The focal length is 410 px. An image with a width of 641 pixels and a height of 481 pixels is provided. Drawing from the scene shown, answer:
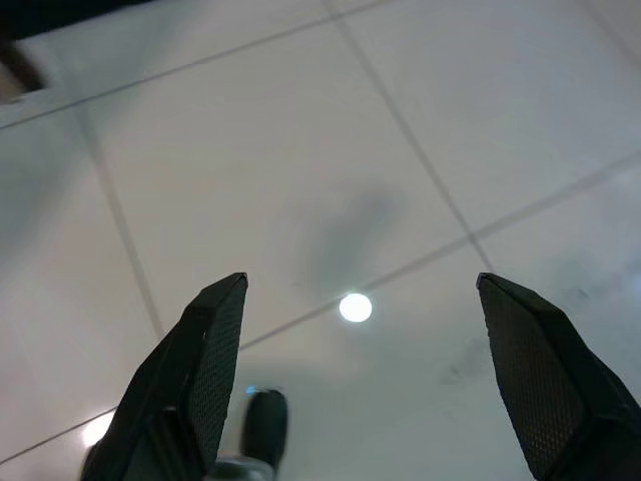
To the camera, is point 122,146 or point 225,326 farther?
point 122,146

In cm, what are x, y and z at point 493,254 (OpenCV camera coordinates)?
(30.9, 3.1, 72.1)

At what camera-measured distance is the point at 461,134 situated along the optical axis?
78.8 cm

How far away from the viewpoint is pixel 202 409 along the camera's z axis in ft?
0.247

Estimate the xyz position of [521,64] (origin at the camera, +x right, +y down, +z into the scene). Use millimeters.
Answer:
(422, -363, 845)

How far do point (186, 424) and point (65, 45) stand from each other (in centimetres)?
103.1

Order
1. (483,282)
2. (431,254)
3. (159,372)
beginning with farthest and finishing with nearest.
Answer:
(431,254) > (483,282) > (159,372)

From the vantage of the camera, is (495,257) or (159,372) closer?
(159,372)

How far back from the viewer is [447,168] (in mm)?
765

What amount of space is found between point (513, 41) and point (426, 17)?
0.641ft

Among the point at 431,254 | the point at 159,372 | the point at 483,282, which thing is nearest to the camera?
the point at 159,372

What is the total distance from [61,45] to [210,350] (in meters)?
1.022

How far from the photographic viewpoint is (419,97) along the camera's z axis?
0.811 metres

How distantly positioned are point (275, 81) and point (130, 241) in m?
0.425

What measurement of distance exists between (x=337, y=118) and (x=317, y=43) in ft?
0.635

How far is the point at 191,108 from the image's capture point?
80.6 cm

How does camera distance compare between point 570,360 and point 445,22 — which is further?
point 445,22

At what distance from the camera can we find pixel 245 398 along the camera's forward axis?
59.8 cm

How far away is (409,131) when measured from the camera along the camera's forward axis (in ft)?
2.579

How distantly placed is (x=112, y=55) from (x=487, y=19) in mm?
817

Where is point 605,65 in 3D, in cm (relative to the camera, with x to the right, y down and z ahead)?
(60.7, -36.5, 85.5)

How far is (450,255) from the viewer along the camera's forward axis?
708 millimetres

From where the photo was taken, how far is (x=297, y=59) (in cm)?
84.5
